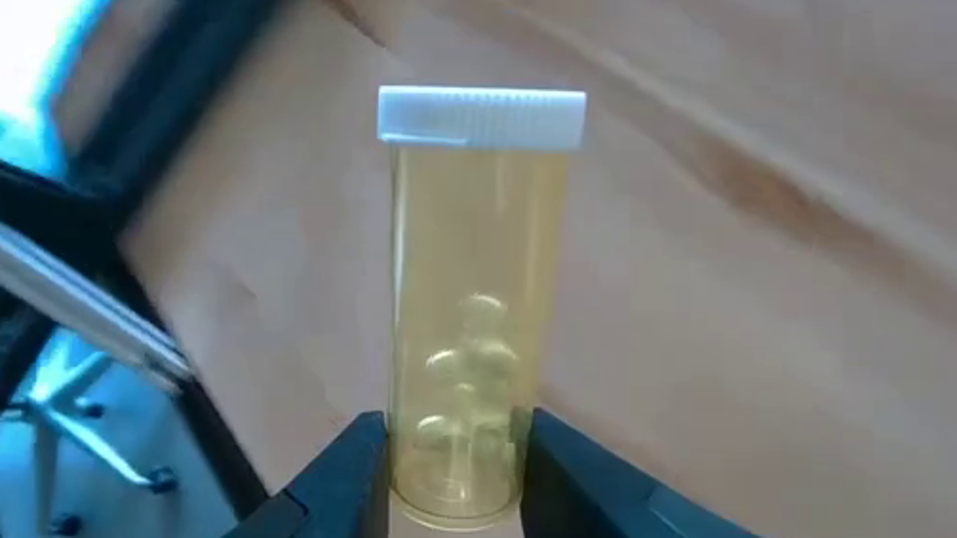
Q: Measure the white cap near column 430, row 116 for me, longest side.
A: 2.8 centimeters
Q: Give me the range from the camera to the yellow bottle near column 486, row 141.
A: 8.2 centimeters
